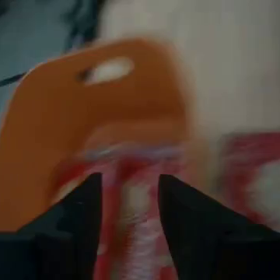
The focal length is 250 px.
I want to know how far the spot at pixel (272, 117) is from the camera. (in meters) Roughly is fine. The camera is 0.24 meters from the spot at pixel (272, 117).
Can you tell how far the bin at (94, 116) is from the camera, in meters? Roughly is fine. 0.29 meters from the camera.
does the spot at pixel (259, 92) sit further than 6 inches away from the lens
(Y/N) Y
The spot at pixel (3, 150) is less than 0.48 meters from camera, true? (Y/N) Y
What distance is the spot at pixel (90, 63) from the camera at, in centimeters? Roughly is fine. The depth is 21 centimeters.
